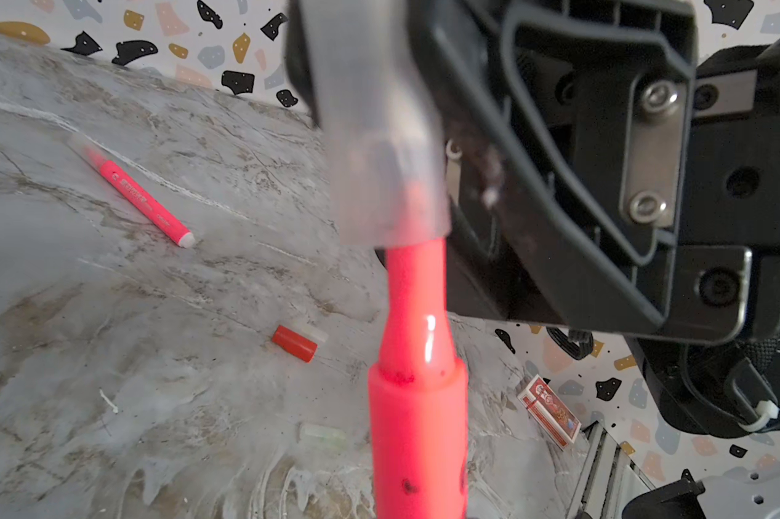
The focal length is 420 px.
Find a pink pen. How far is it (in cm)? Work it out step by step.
Position in the image: (112, 172)
Edges: (71, 135), (191, 244)
Size in the image = √((191 - 71)² + (244 - 135)²) = 162 px
Real size ≈ 14.9 cm
Distance = focal length × real size / size in the image = 420 × 14.9 / 162 = 38.6 cm
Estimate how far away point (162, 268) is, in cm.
35.0
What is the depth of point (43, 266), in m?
0.289
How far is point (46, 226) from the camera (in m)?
0.309
